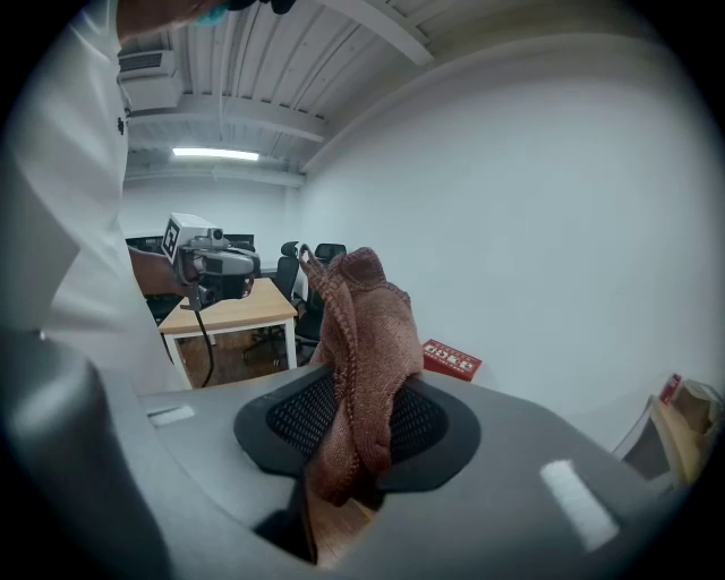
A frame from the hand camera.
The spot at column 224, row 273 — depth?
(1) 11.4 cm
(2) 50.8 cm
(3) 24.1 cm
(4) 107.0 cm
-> (3)
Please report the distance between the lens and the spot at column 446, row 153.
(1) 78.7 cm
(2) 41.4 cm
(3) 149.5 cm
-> (1)
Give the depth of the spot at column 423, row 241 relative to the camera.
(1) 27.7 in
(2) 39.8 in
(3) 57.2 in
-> (2)
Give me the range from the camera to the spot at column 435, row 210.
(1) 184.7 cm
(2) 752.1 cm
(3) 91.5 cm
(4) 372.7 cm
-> (3)
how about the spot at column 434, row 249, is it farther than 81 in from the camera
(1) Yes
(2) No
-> (2)
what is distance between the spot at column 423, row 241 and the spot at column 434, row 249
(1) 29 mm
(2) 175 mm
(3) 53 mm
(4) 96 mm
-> (4)
